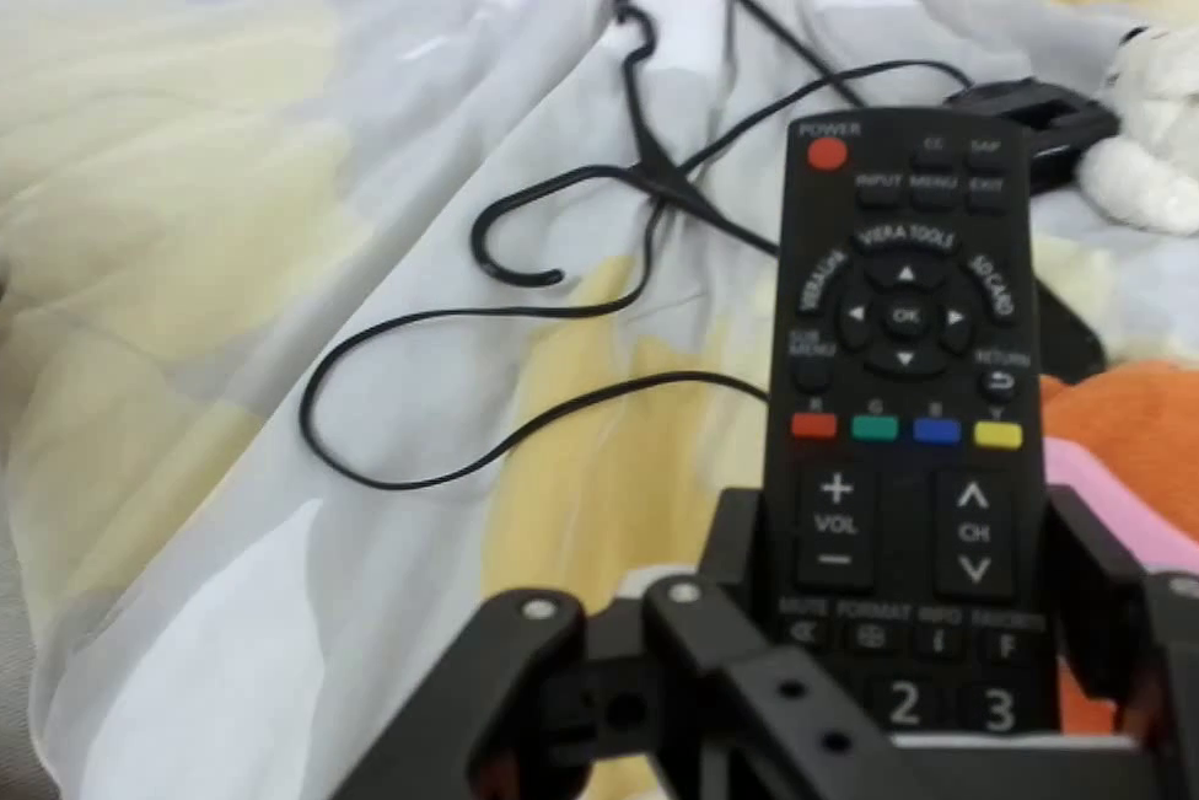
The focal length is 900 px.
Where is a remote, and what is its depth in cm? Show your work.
Pixel: (908, 411)
Endpoints: (766, 427), (1041, 418)
Size in the image = sqrt((1041 - 766)^2 + (427 - 418)^2) = 275 px
Physical size ≈ 4.8 cm
Distance from the camera = focal length * physical size / size in the image = 900 * 4.8 / 275 = 15.7 cm
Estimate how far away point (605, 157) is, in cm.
46.7
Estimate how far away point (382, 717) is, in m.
0.328
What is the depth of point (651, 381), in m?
0.403
